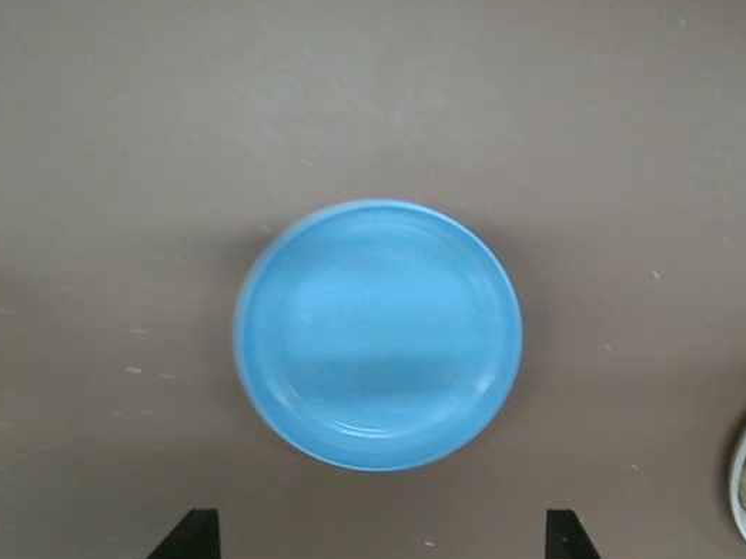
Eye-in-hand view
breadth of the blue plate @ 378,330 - 20.3 centimeters
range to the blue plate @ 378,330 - 40.5 centimeters
